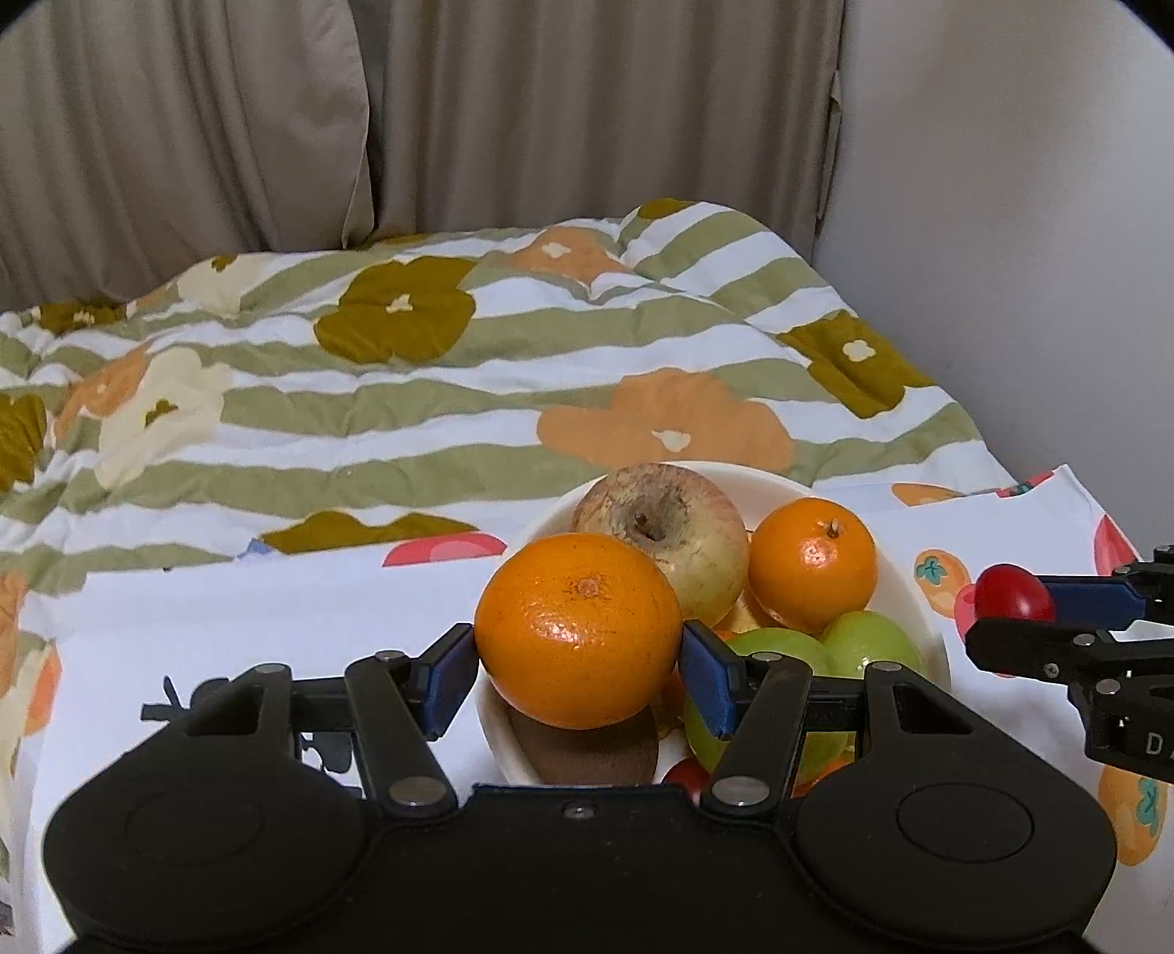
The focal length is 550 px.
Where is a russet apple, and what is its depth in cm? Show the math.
Pixel: (670, 511)
Edges: (605, 477), (743, 585)
Size in the image = sqrt((743 - 605)**2 + (585 - 477)**2) = 175 px
True size ~ 6.8 cm
Distance from the camera = focal length * true size / size in the image = 550 * 6.8 / 175 = 21.4 cm
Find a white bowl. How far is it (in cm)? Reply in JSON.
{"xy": [756, 492], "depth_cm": 26.6}
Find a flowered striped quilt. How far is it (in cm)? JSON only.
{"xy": [413, 385], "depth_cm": 66.2}
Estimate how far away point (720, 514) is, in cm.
20.4
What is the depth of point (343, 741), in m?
0.20
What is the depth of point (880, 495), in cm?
33.1
